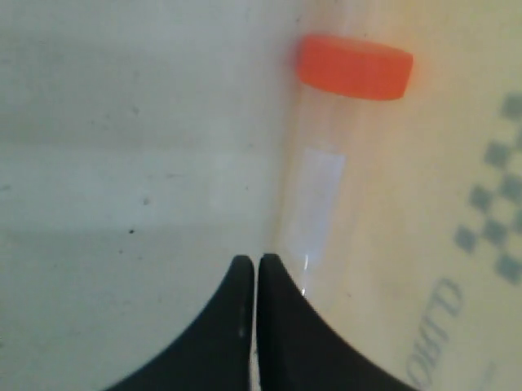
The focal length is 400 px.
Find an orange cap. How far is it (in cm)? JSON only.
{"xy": [347, 67], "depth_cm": 11.9}
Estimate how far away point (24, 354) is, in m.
0.14
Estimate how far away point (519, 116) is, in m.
0.10
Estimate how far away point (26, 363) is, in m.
0.15
